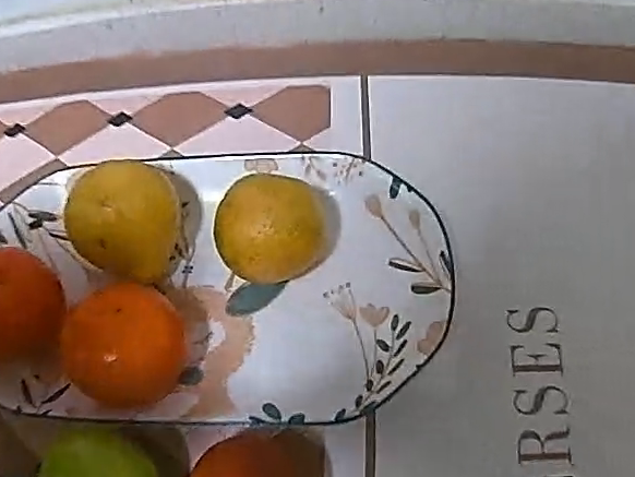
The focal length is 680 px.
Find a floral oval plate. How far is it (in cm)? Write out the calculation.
Location: (321, 346)
Opposite edges: (166, 287), (453, 290)
Size in pixels = √((453 − 166)² + (290 − 287)²) = 287 px
Actual size ≈ 15.2 cm
Depth = focal length × actual size ÷ size in pixels = 680 × 15.2 ÷ 287 = 36.0 cm
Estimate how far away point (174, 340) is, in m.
0.31
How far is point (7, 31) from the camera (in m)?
0.45
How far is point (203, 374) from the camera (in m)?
0.34
